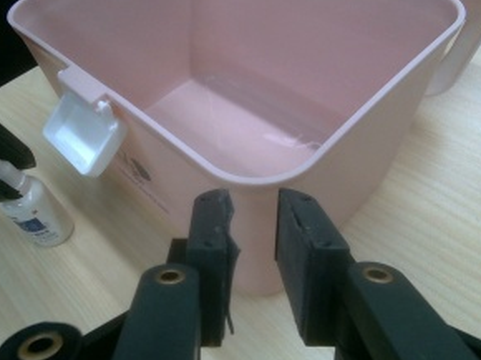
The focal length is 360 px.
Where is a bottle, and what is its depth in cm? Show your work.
Pixel: (37, 213)
Endpoints: (6, 215), (43, 182)
Span in pixels = √((43 − 6)² + (215 − 182)²) = 50 px
Actual span ≈ 3.1 cm
Depth = focal length × actual span ÷ span in pixels = 360 × 3.1 ÷ 50 = 22.3 cm
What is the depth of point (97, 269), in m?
0.25
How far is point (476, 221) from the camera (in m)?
0.24
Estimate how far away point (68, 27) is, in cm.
25.1
